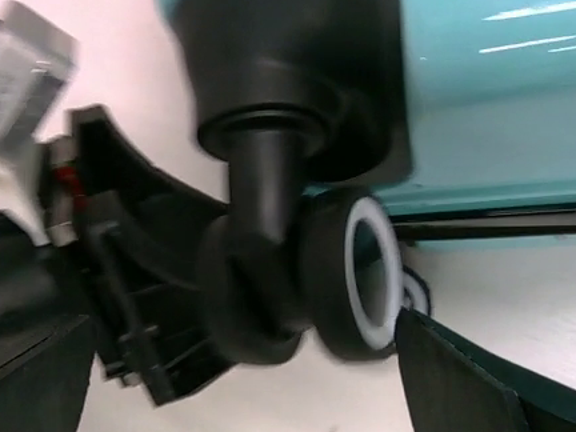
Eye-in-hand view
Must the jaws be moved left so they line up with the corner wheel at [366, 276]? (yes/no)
No.
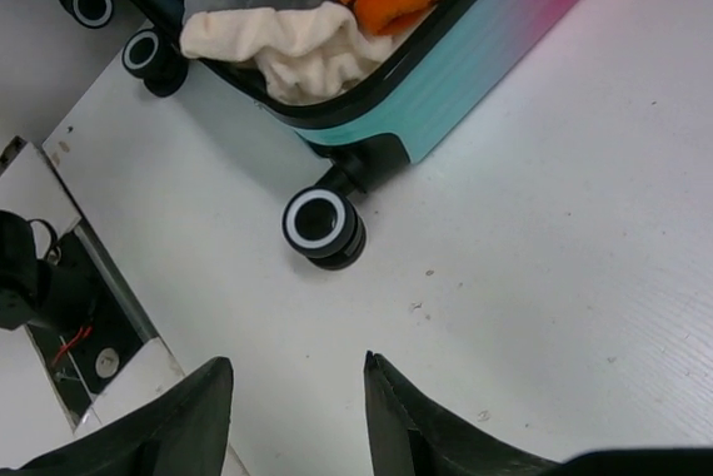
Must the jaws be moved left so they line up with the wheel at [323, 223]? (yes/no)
No.
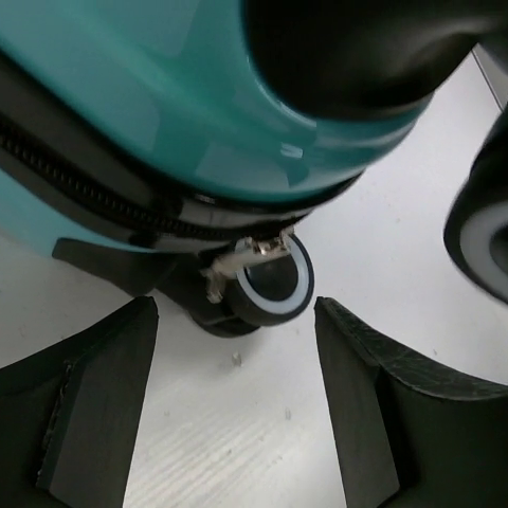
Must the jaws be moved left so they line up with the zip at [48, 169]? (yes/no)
Yes.
